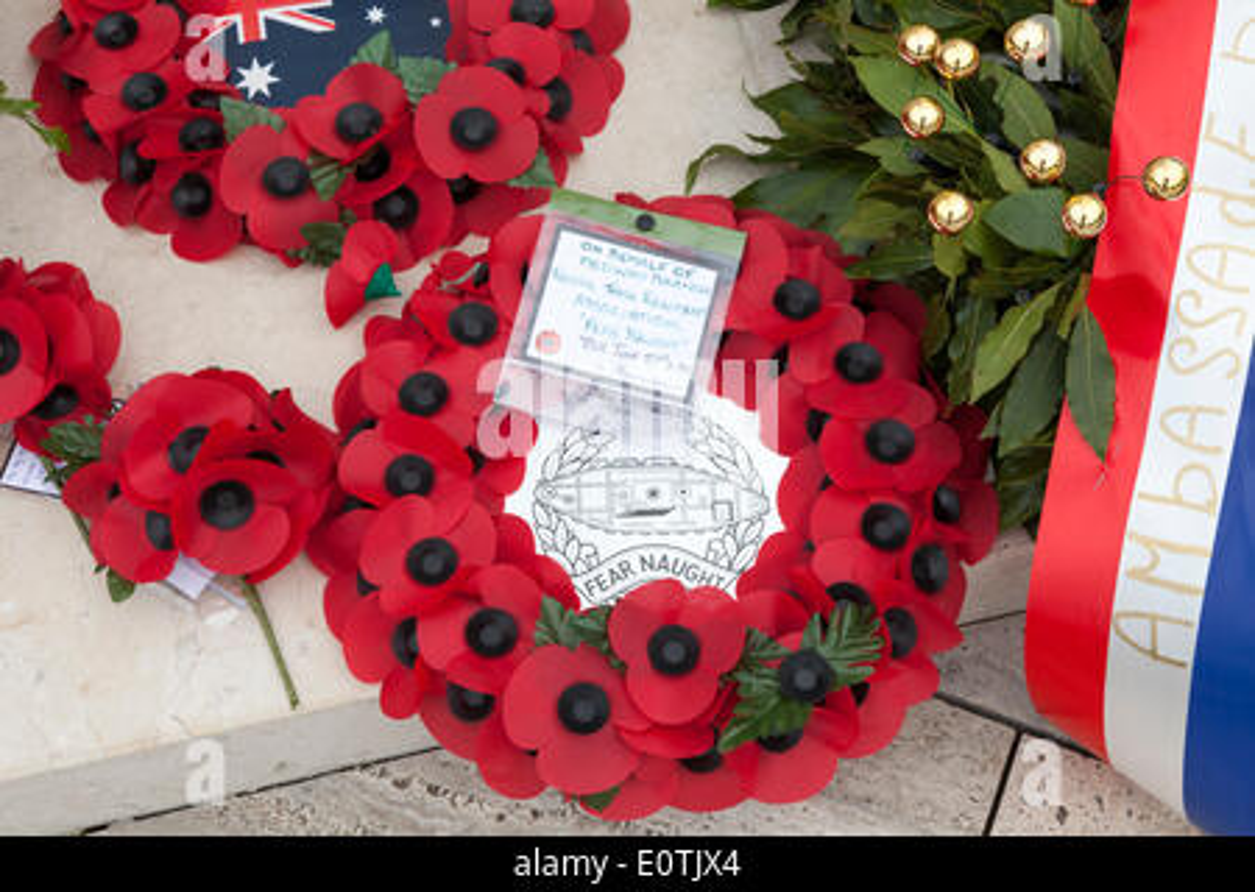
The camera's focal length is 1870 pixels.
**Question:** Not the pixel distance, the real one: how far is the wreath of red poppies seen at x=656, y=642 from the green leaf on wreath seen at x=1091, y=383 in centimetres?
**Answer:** About 30.2 centimetres.

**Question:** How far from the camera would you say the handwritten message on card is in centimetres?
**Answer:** About 120.9 centimetres.

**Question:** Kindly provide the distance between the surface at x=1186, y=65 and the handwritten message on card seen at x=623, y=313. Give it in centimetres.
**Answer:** About 37.7 centimetres.

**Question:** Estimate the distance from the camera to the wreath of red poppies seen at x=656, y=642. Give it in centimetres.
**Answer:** About 110.1 centimetres.

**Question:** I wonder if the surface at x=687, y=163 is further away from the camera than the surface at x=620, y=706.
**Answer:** Yes.

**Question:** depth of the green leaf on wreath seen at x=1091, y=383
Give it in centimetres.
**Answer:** About 111.6 centimetres.

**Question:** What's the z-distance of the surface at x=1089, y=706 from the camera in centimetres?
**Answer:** About 119.4 centimetres.

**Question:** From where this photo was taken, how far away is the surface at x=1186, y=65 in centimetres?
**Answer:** About 111.8 centimetres.

